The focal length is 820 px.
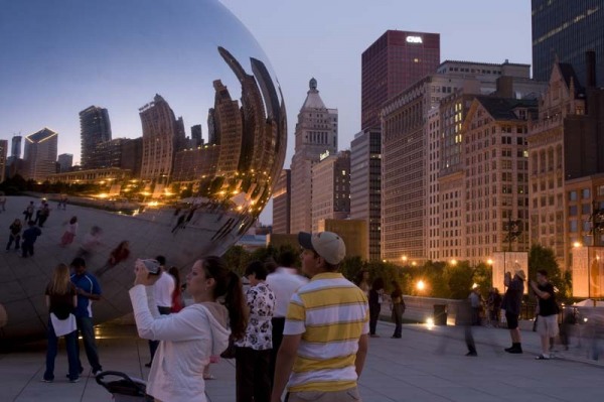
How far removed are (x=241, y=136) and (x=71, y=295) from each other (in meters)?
3.40

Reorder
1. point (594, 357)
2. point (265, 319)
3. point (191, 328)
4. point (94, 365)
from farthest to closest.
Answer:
point (594, 357) → point (94, 365) → point (265, 319) → point (191, 328)

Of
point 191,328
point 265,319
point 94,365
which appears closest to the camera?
point 191,328

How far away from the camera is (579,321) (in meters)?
19.2

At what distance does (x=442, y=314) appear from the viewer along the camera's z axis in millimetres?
25828

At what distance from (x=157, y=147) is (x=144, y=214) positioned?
905mm

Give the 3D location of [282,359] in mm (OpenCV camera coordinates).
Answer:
(-111, 895, 4625)

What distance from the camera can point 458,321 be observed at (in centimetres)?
2430

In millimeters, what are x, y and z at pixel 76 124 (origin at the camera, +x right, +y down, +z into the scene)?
(-2913, -986, 10531)

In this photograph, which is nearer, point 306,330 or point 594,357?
point 306,330

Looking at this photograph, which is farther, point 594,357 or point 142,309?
point 594,357

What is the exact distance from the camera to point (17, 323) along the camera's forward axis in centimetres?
1170

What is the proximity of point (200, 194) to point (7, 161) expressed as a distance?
256cm

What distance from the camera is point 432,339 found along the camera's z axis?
19.4 meters

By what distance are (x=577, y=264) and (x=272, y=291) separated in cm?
3468

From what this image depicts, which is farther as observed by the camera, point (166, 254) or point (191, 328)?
point (166, 254)

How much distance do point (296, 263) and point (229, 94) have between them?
3345 mm

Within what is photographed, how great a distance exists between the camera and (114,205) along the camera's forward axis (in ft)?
35.0

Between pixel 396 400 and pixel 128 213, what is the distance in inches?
165

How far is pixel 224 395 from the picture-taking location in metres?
9.65

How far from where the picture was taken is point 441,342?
17.9m

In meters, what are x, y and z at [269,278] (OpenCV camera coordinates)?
(-0.35, 0.82, 8.66)

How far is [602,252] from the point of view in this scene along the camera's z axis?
1577 inches
